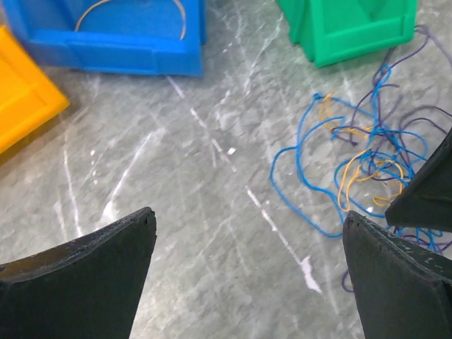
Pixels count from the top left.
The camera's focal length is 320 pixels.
### If the blue bin at pixel (126, 42) were shoved to the left across the picture, would it head toward the middle or the edge?
The edge.

### To centre the blue bin at pixel (126, 42) by trimming the frame, which side should I trim, right or left?
Right.

### Where should a robot be, left or right of the orange bin at pixel (28, 104), to pull it away from the side edge of the picture it's nearest?
Right.

